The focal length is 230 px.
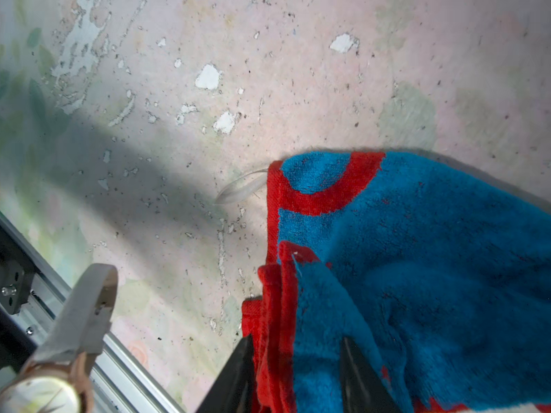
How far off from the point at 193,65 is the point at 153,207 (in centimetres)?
11.5

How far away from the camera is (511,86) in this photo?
4.53 inches

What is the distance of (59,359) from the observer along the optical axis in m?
0.09

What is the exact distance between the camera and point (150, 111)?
0.21m

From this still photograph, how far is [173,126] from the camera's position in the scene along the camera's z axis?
20.1cm

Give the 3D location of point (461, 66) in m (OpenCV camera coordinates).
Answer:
(0.103, -0.072, 0.123)

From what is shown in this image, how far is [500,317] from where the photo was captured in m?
0.11

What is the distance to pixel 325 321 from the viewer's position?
8.5cm

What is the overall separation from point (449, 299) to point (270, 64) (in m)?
0.18

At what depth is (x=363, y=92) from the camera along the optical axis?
5.63 inches

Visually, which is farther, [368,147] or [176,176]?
[176,176]

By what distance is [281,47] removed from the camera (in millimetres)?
162

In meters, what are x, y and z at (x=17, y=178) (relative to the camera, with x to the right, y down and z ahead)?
(-0.299, -0.030, 0.292)

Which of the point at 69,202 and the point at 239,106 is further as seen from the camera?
the point at 69,202

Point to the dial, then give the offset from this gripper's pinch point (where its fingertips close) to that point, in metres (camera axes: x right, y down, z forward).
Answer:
[47,394], offset (-0.084, 0.006, -0.011)

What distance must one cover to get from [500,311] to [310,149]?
0.441 ft

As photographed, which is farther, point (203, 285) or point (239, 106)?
point (203, 285)

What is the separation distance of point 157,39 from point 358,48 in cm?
16.4
